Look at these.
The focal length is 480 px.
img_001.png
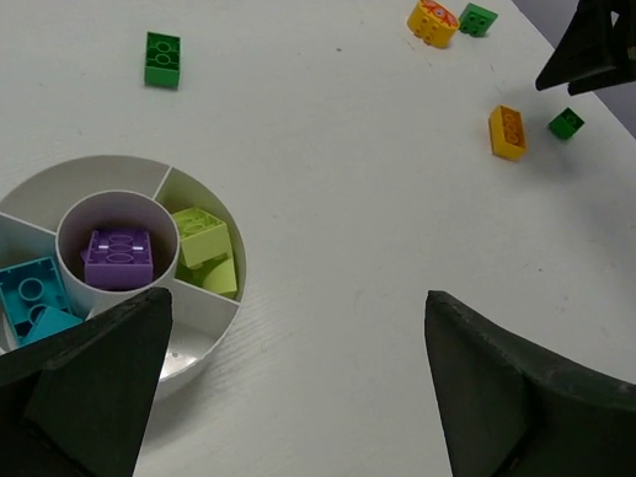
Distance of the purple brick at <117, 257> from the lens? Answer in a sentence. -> The depth is 24.9 centimetres.
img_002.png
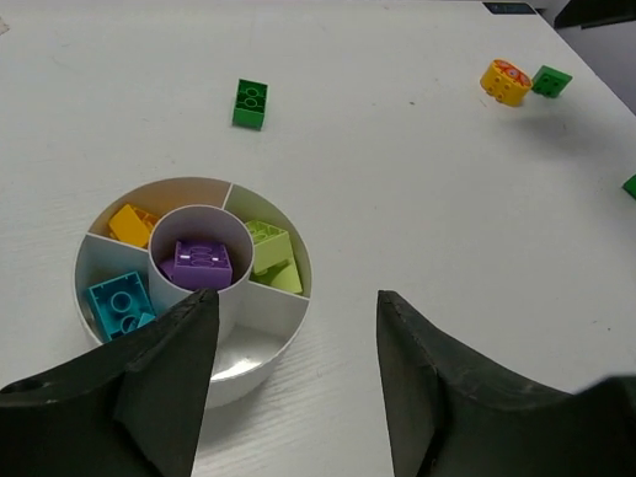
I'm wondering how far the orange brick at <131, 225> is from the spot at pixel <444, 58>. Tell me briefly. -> Approximately 54.1 centimetres.
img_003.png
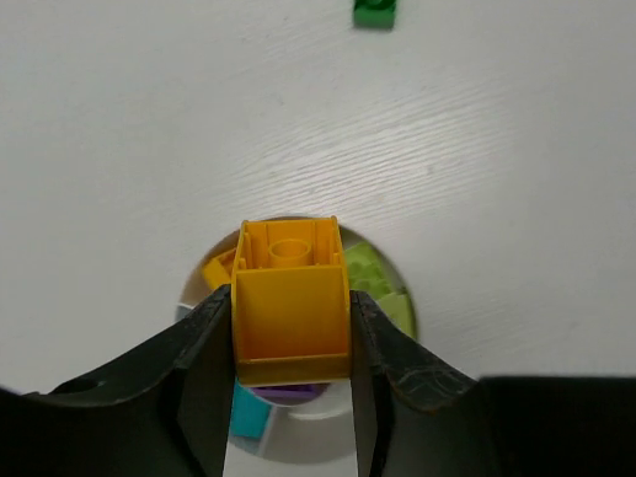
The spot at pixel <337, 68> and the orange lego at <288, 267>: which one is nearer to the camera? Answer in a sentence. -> The nearer one is the orange lego at <288, 267>.
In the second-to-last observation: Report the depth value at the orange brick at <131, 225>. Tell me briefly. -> Close to 31.5 centimetres.
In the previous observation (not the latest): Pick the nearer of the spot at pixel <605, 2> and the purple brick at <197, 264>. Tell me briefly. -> Going with the purple brick at <197, 264>.
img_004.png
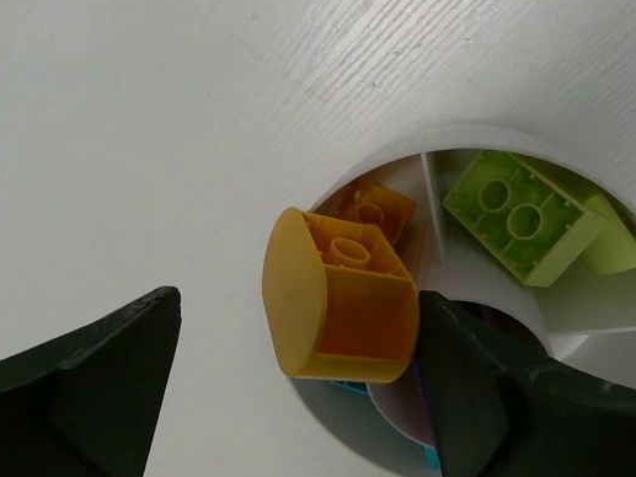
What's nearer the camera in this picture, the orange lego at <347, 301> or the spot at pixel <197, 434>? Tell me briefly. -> The orange lego at <347, 301>, it seems.
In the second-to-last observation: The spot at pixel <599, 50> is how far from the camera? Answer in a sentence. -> The camera is 35.6 centimetres from the spot at pixel <599, 50>.
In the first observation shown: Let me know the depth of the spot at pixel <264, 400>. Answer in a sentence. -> It's roughly 35.5 centimetres from the lens.
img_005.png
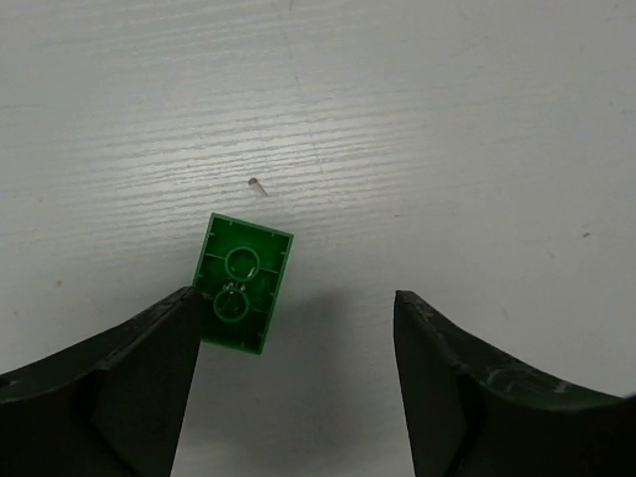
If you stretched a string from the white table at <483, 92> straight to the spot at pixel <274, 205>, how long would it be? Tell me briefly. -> Approximately 10.4 centimetres.
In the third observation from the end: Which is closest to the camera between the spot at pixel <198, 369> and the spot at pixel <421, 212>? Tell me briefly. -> the spot at pixel <198, 369>
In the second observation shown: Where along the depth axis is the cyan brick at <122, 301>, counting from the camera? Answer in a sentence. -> The camera is 30.9 centimetres from the cyan brick at <122, 301>.
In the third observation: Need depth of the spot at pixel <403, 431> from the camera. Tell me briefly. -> About 6.0 centimetres.
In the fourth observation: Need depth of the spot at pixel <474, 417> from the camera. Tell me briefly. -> About 9.4 centimetres from the camera.
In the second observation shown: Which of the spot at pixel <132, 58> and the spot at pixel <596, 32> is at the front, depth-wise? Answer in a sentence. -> The spot at pixel <132, 58> is nearer the lens.
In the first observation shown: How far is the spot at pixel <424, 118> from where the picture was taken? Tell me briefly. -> Close to 56.8 centimetres.
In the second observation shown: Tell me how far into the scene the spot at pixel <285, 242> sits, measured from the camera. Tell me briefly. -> Somewhere near 33.2 centimetres.
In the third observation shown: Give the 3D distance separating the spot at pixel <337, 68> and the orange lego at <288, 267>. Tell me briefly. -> Best guess: 26.8 centimetres.
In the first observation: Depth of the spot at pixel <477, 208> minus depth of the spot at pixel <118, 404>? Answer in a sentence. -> It's 41.5 centimetres farther away.
